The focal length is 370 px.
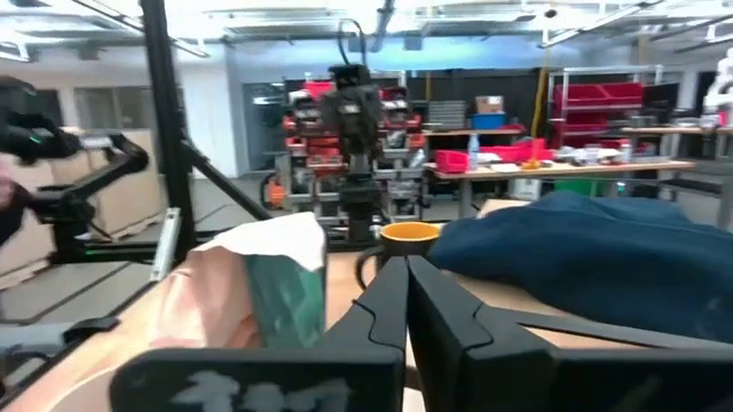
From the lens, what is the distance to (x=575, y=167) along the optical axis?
7.878 ft

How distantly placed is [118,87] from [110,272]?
269.5cm

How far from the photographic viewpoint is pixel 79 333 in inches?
19.15

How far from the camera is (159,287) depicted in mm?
624

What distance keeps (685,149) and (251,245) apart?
4292mm

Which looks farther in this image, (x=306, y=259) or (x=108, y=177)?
(x=108, y=177)

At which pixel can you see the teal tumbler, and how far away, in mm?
[285, 303], 345 mm

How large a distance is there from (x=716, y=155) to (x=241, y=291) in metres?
4.096

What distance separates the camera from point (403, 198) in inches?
93.39

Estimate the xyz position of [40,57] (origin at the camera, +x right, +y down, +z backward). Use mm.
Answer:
(-3923, -1797, -4395)

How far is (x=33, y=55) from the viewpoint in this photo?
438.0 cm

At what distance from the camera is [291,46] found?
5137 millimetres

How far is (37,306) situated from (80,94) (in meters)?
3.124

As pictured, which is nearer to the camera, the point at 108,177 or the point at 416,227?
the point at 416,227

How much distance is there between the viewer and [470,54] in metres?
4.823

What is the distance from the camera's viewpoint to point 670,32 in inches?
174.45

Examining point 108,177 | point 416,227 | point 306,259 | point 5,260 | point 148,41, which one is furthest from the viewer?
point 5,260

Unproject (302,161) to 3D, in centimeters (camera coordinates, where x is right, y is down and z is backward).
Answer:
(-43.5, -30.5, -245.8)
